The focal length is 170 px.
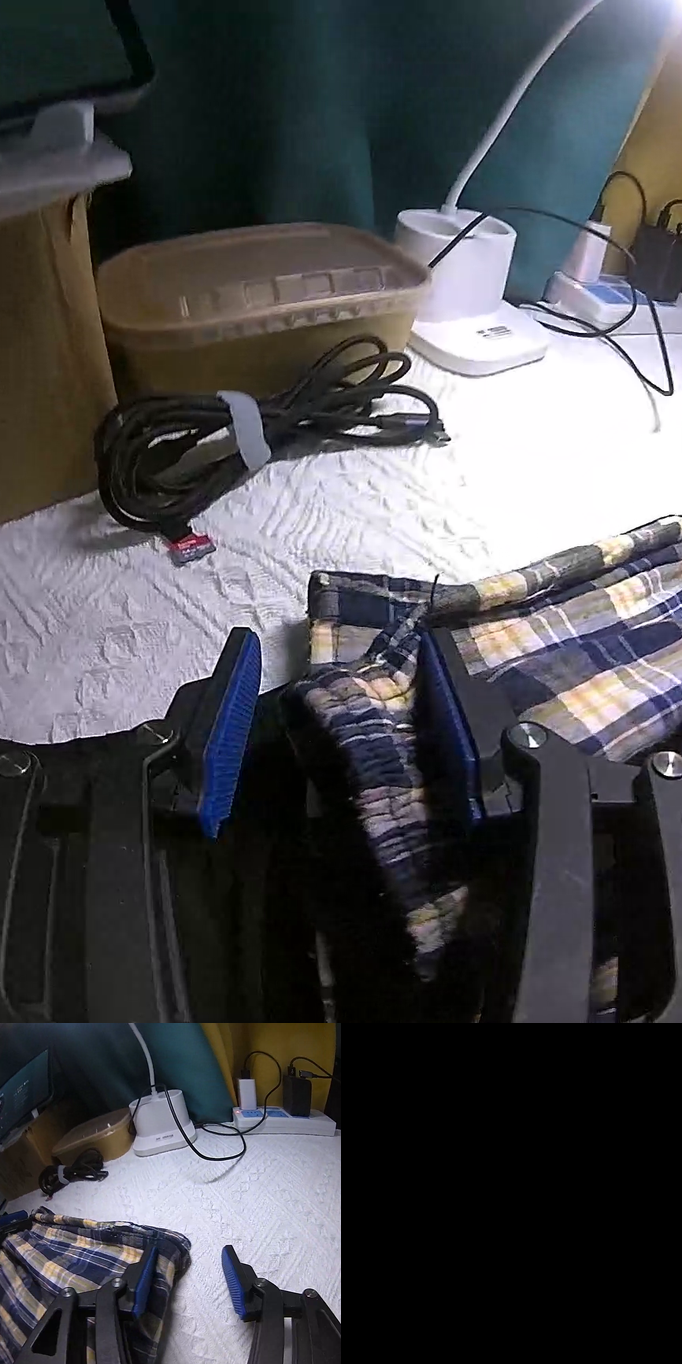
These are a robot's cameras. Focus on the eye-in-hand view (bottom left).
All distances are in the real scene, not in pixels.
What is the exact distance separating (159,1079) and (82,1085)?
173 mm

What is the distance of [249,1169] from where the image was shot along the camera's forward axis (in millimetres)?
186

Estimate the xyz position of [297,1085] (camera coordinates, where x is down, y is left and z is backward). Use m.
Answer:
(-0.174, -0.186, -0.172)

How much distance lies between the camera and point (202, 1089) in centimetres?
24.7

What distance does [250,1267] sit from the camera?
86 mm

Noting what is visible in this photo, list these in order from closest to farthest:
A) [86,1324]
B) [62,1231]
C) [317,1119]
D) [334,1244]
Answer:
[86,1324], [334,1244], [62,1231], [317,1119]

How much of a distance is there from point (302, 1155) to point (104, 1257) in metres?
0.26

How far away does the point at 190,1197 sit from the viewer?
0.18m

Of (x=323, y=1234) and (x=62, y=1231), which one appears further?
(x=62, y=1231)

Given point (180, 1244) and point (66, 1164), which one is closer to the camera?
point (180, 1244)

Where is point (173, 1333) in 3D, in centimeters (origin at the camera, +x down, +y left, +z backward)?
(9.8, 0.1, -9.2)

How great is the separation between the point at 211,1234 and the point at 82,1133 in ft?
0.92

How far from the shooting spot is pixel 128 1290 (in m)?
0.07

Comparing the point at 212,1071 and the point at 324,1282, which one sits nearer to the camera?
the point at 324,1282

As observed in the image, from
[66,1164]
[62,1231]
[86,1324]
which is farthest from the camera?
[66,1164]

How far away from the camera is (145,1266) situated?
91 mm

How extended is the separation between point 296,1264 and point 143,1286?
0.372 ft

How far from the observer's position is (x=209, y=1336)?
0.09 metres

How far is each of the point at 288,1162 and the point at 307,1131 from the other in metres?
0.10

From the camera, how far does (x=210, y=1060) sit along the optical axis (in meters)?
0.20

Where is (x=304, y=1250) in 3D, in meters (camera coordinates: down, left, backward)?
(0.045, -0.108, -0.103)

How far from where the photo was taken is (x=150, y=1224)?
166mm

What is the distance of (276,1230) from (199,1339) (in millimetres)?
108
